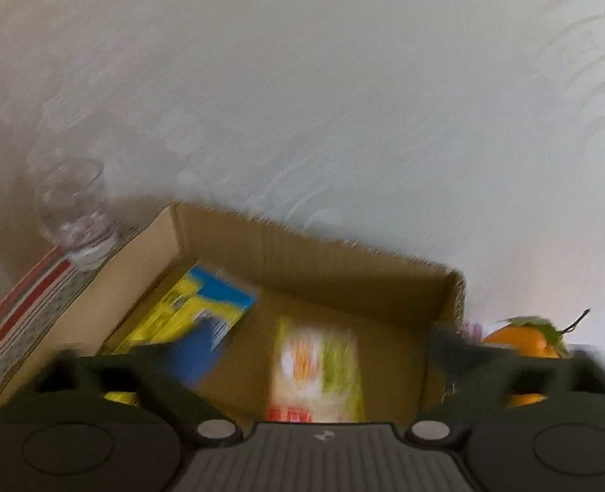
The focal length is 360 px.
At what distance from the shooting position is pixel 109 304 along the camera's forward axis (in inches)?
9.90

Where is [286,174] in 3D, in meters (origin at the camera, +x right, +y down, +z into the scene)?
(-0.012, -0.056, 0.280)

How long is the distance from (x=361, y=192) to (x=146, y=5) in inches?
9.26

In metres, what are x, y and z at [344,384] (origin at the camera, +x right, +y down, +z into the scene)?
(0.026, 0.089, 0.220)

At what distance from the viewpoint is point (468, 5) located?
0.541 ft

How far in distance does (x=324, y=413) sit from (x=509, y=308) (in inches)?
7.53

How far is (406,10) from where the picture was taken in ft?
0.59

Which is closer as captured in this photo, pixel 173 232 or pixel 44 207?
pixel 173 232

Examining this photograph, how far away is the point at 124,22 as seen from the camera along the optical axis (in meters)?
0.24

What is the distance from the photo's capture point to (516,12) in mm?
155

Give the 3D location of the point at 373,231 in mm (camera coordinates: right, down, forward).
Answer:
(56, -12, 283)

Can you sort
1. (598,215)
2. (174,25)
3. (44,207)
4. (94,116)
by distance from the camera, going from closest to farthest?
(598,215) < (174,25) < (94,116) < (44,207)

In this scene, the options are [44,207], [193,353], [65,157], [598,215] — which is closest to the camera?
[193,353]

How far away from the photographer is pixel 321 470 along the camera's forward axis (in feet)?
0.16

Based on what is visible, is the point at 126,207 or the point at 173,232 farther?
the point at 126,207

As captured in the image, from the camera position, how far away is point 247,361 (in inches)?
10.20

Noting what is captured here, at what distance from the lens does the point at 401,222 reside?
27.0cm

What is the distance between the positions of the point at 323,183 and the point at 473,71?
13.7cm

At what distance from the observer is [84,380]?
6.8 centimetres

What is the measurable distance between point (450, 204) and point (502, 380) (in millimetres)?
199

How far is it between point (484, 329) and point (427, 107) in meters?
0.21

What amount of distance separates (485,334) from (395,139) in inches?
7.78
